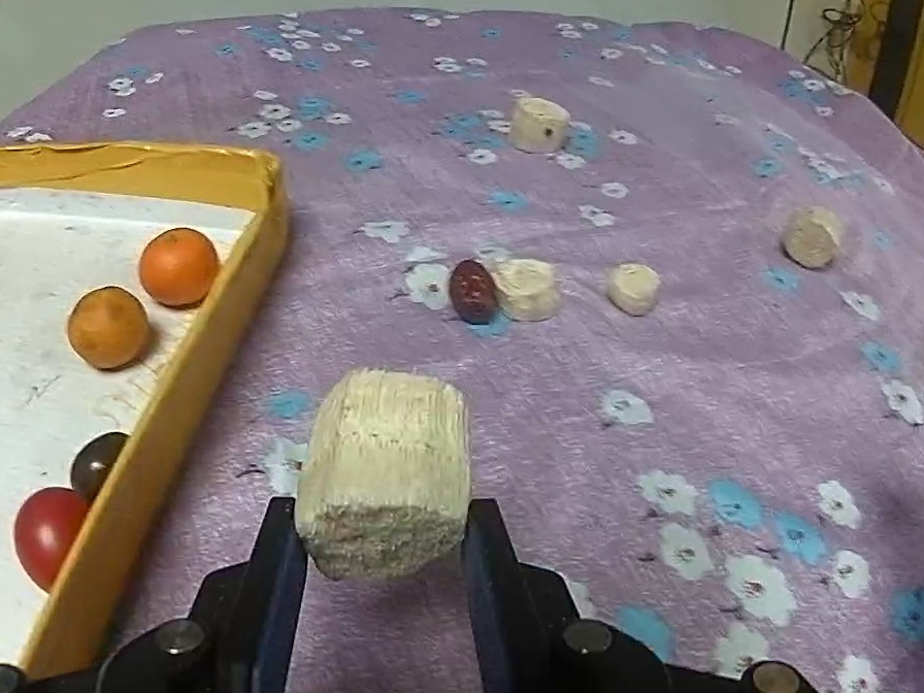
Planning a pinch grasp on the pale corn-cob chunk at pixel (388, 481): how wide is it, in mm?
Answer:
Approx. 31 millimetres
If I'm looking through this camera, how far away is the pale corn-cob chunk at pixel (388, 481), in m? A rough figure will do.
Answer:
Approx. 0.11 metres
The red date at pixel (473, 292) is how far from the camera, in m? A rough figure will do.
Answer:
Approx. 0.25 metres
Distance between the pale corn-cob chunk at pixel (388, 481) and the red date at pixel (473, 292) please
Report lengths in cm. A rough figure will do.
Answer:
Approx. 15 centimetres
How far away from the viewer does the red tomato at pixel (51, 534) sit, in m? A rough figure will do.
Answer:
Approx. 0.15 metres
